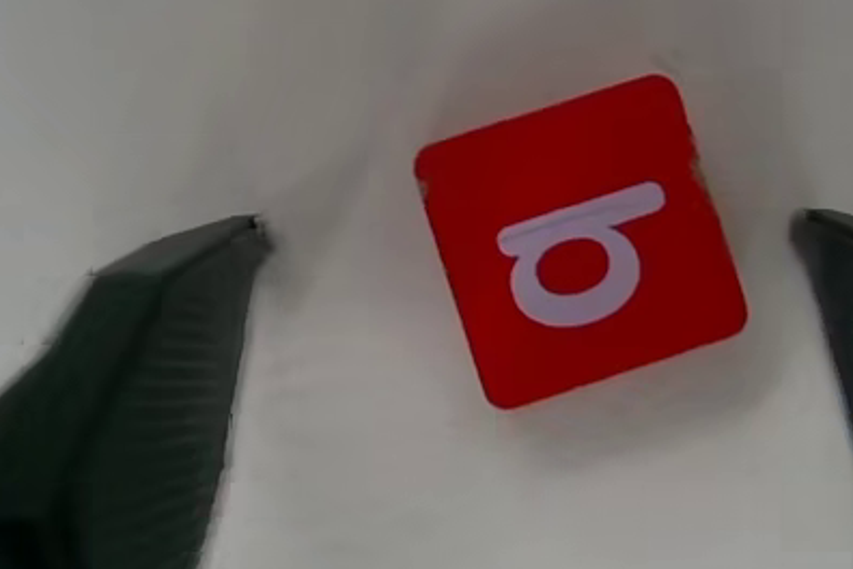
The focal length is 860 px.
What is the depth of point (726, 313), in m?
0.092
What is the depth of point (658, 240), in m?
0.092
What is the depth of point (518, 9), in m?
0.103
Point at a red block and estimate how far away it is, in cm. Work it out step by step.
Location: (584, 253)
Endpoints: (538, 110), (624, 372)
Apparent span = √((624 − 538)² + (372 − 110)²) = 276 px
Real span ≈ 3.0 cm
Distance = focal length × real span / apparent span = 860 × 3.0 / 276 = 9.3 cm
